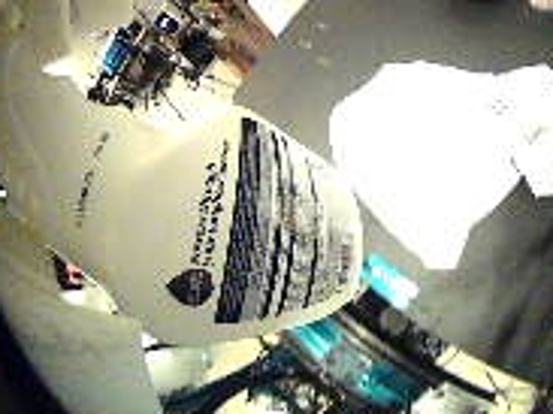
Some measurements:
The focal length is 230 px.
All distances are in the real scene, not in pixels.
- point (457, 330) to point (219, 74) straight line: 280.3 centimeters
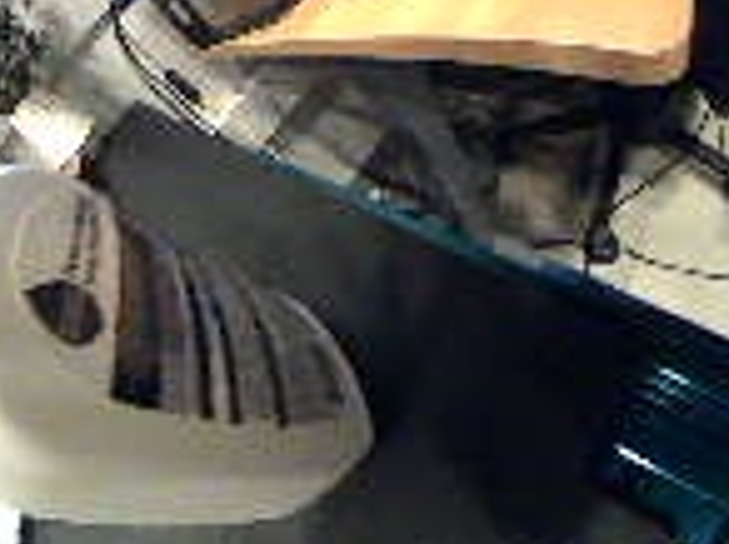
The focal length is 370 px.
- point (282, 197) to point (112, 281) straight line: 17.3 centimeters
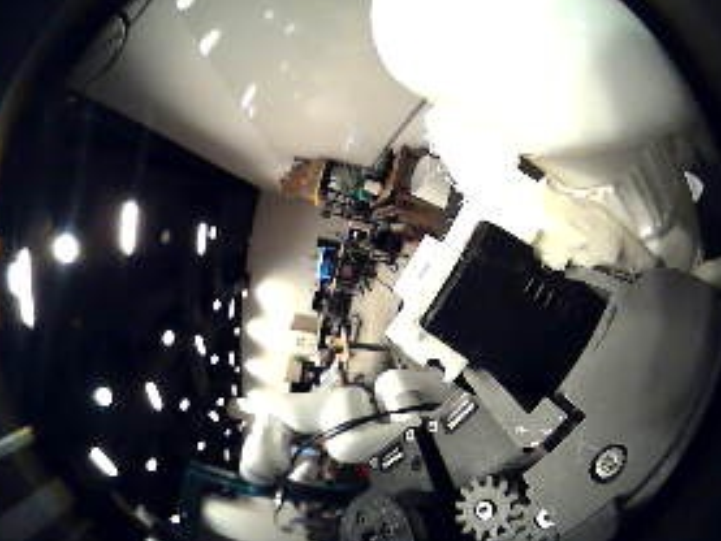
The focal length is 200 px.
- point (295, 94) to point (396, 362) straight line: 294.9 centimeters
